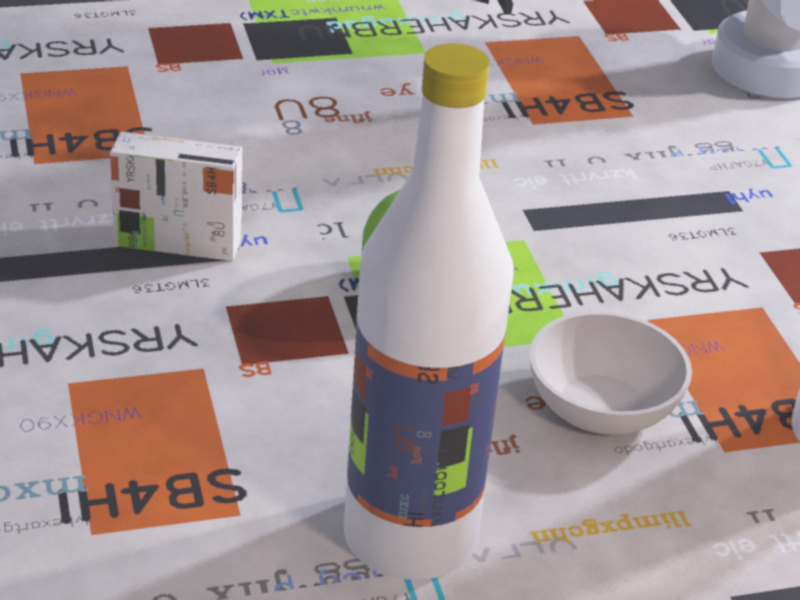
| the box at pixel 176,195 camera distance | 112.2 centimetres |
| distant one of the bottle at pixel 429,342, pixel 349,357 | pixel 349,357 |
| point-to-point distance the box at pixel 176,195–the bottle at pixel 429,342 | 34.7 centimetres |
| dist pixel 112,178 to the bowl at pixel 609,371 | 34.7 centimetres |
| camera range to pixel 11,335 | 107.2 centimetres |
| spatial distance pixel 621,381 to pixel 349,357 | 17.2 centimetres |
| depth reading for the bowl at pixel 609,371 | 107.3 centimetres |
